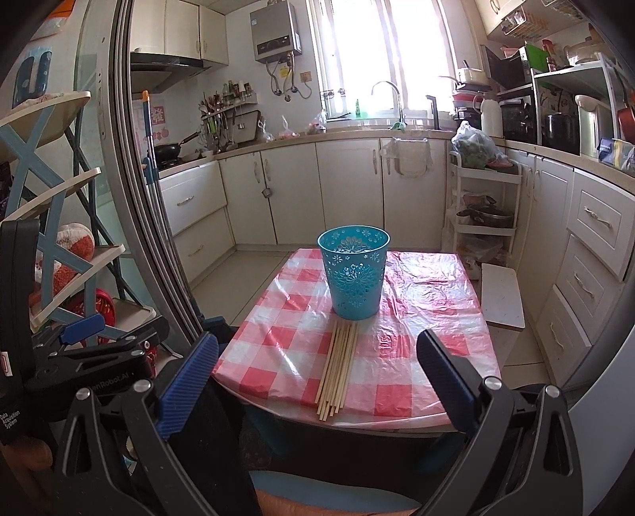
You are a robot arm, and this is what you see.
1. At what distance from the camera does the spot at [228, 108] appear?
About 1614 millimetres from the camera.
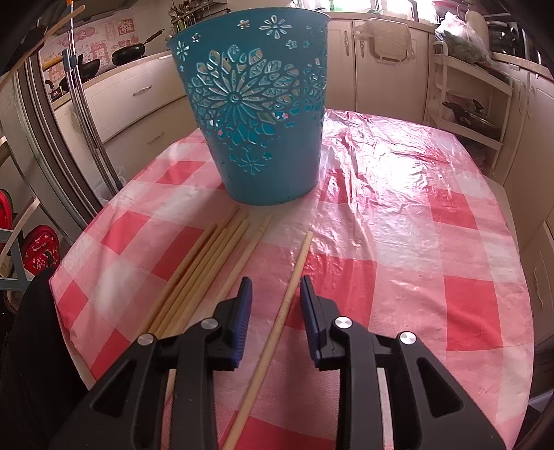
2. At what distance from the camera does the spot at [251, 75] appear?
About 101 millimetres from the camera.
